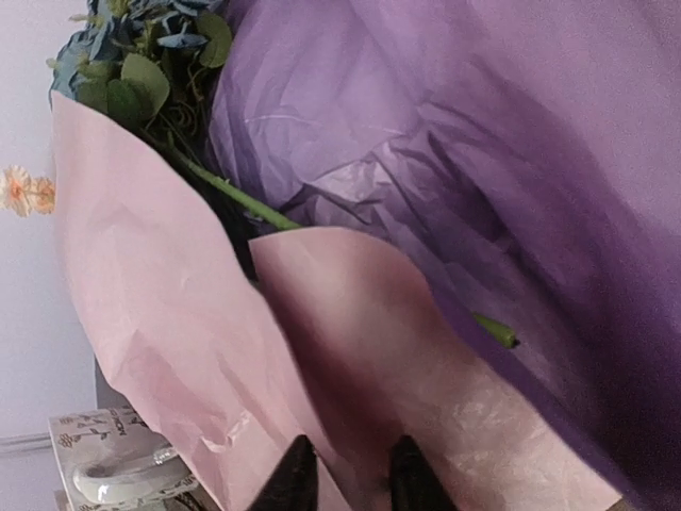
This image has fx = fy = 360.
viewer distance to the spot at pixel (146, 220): 15 centimetres.
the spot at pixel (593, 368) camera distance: 8 centimetres.
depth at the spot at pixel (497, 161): 7 centimetres.
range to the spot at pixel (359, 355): 9 centimetres.
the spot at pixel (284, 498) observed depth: 6 centimetres.
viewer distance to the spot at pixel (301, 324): 10 centimetres.
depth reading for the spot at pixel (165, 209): 15 centimetres.
